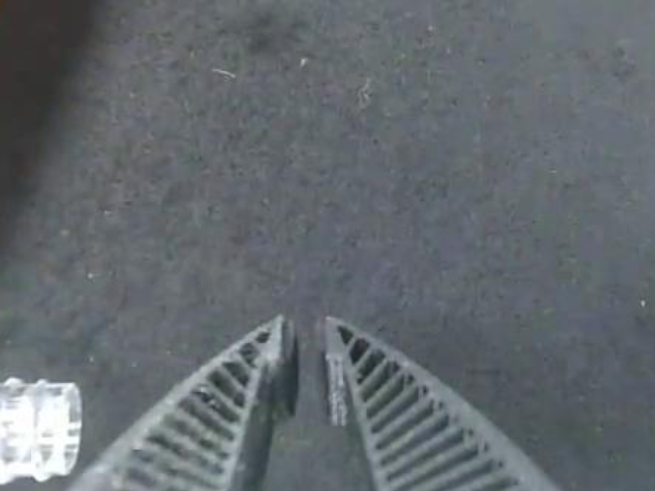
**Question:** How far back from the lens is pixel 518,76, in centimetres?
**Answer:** Roughly 21.8 centimetres

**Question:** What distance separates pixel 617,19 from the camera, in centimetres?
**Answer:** Roughly 23.3 centimetres

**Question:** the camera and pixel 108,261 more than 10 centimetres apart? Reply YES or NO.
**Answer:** YES

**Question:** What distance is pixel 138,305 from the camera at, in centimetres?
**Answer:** Roughly 17.2 centimetres

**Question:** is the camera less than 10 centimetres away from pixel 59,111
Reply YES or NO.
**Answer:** NO

